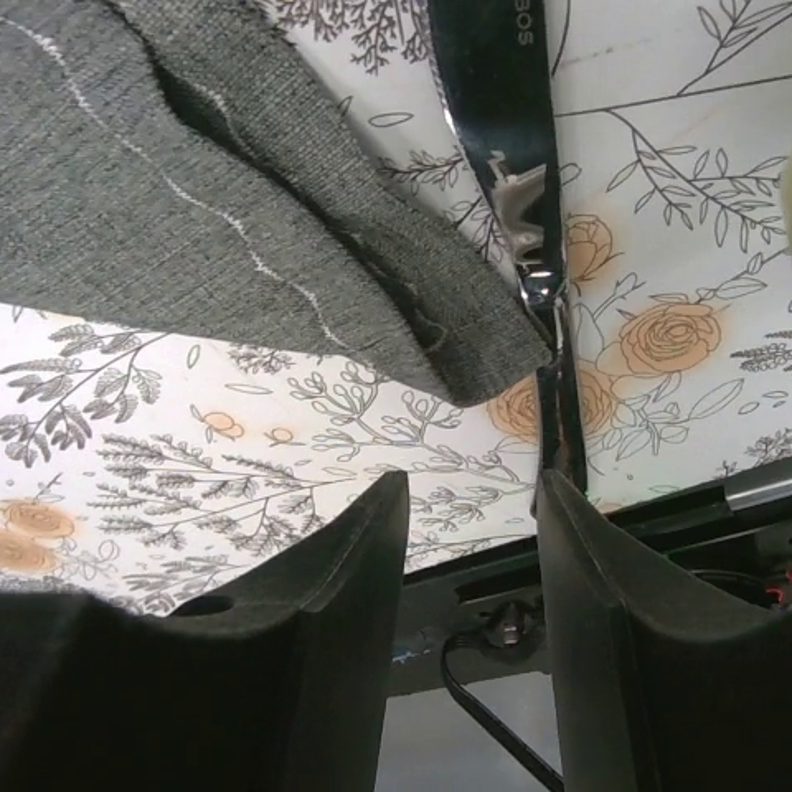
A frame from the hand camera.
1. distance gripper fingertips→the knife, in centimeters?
Approximately 9 centimetres
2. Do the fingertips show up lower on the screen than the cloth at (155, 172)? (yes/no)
Yes
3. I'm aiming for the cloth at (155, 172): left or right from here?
Left
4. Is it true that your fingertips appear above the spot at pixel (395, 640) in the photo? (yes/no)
Yes
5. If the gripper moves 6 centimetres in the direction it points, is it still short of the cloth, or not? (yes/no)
No
